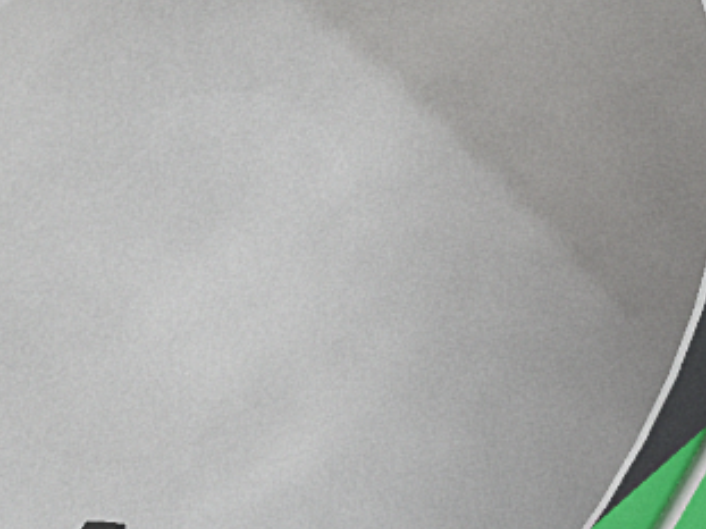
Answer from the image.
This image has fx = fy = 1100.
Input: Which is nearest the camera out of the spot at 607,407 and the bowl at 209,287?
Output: Measured from the camera, the closer of the spot at 607,407 and the bowl at 209,287 is the bowl at 209,287.
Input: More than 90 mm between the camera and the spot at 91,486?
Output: yes
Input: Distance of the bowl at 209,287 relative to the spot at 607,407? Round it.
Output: The Euclidean distance from the spot at 607,407 to the bowl at 209,287 measures 8 cm.
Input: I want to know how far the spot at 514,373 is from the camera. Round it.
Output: In this image, the depth of the spot at 514,373 is roughly 22 cm.
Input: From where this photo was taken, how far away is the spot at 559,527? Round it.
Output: The estimated depth of the spot at 559,527 from the camera is 21 cm.
